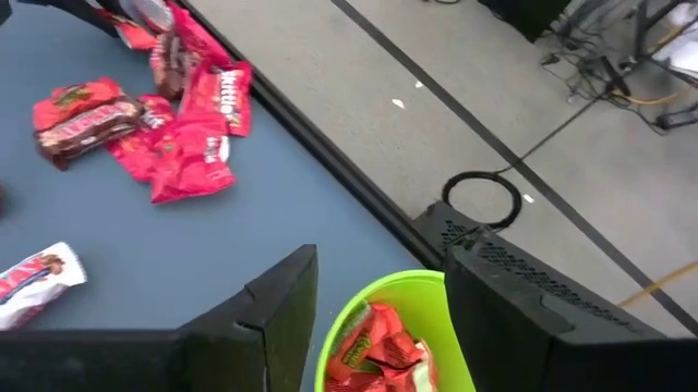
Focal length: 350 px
The candy near (49, 271) would linger in the frame longest under a pan in which direction, left or right?
Answer: Left
Seen from the wrist camera, if the gripper carried a box over to the candy near (49, 271), which way would the gripper move, left or right?
Answer: Left
